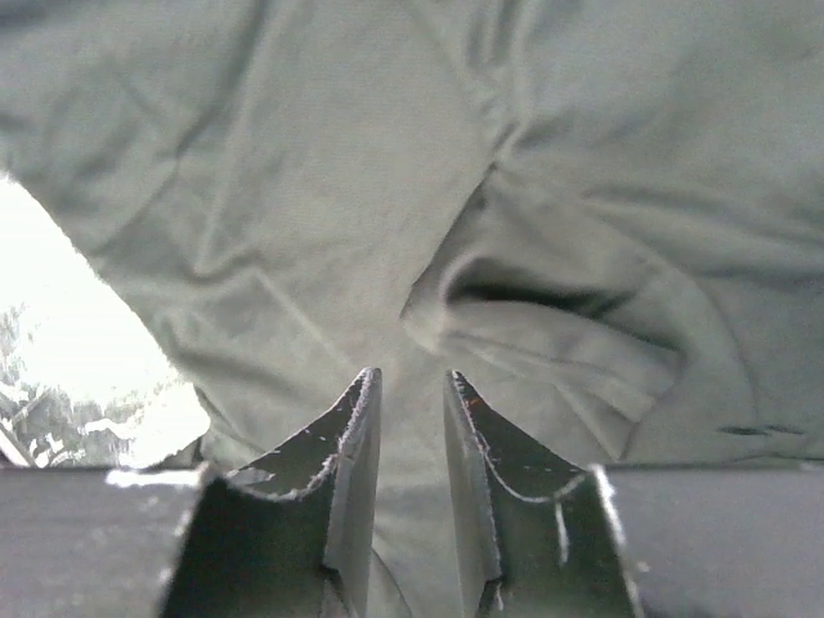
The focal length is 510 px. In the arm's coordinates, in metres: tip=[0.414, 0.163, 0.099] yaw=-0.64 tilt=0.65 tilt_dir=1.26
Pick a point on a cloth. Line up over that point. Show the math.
Cloth: pixel (554, 200)
Going straight down, the gripper lands at: (457, 312)
Error right in the image: about 0.039 m
Error up in the image: about 0.049 m
Image right, in the arm's axes = (cos(yaw), sin(yaw)) = (cos(-0.64), sin(-0.64)) = (0.802, -0.597)
Image up, in the arm's axes = (-sin(yaw), cos(yaw)) = (0.597, 0.802)
Move = error right * image right + error up * image up = 0.039 * (0.802, -0.597) + 0.049 * (0.597, 0.802) = (0.061, 0.016) m
New position = tip + move = (0.414, 0.163) + (0.061, 0.016) = (0.475, 0.179) m
Distance to move = sqrt(0.061^2 + 0.016^2) = 0.063 m
Lined up to begin with (within 0.02 m)? 0.063 >= 0.02, so no
